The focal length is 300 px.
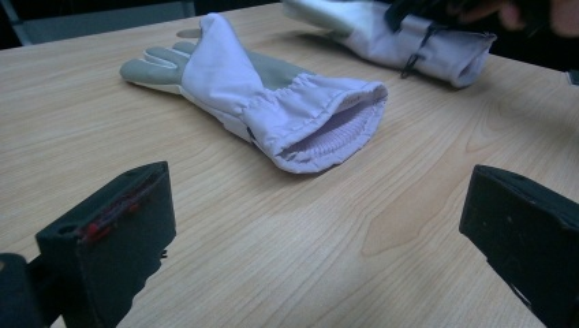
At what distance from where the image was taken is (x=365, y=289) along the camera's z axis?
0.134 metres

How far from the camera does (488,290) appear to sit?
0.439ft

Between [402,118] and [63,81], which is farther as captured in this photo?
[63,81]

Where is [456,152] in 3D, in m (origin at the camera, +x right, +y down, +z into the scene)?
(0.122, -0.009, 0.215)

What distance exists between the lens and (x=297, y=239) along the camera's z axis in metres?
0.154

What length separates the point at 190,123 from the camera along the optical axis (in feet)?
0.787

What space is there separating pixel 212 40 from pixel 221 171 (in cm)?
12.2

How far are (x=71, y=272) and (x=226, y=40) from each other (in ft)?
0.735

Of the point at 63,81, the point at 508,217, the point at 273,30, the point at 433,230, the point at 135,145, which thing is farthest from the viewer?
the point at 273,30

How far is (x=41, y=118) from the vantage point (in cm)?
24.1

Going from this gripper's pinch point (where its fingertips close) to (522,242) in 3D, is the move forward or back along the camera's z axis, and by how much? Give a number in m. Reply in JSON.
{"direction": "back", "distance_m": 0.045}

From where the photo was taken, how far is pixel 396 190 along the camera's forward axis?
0.184 meters

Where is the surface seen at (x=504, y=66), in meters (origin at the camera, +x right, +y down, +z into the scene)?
(0.253, -0.115, 0.346)

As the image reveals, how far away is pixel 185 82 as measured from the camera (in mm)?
239

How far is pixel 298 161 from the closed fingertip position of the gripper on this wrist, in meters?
0.066

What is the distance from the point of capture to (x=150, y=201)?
0.077m

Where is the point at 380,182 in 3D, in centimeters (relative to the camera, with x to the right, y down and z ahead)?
(5.8, 1.2, 18.9)

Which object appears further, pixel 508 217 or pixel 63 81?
pixel 63 81

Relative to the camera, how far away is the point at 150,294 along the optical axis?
129 mm

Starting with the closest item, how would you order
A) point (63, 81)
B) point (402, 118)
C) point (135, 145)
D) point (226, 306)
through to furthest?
point (226, 306) → point (135, 145) → point (402, 118) → point (63, 81)

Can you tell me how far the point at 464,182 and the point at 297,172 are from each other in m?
0.108

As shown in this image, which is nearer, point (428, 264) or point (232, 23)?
point (428, 264)

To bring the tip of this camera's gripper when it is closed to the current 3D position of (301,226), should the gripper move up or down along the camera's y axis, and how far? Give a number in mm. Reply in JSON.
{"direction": "down", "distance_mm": 26}

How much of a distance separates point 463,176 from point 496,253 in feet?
0.439

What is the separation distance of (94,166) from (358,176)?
0.573 ft

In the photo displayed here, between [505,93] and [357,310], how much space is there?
0.280 m

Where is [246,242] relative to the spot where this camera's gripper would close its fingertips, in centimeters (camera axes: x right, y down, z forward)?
(-3.2, 3.3, 3.8)
